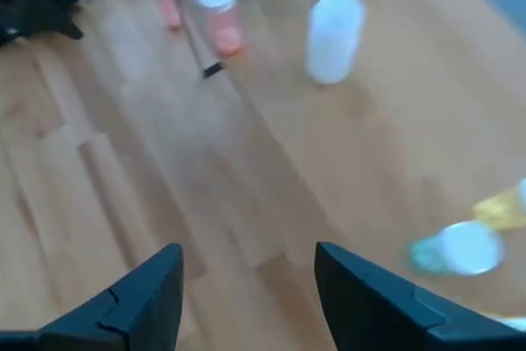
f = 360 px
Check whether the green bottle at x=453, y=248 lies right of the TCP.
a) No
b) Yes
b)
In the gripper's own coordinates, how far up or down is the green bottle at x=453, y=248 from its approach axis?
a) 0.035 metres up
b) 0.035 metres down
b)
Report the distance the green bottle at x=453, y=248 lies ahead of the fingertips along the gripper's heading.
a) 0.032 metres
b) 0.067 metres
b)
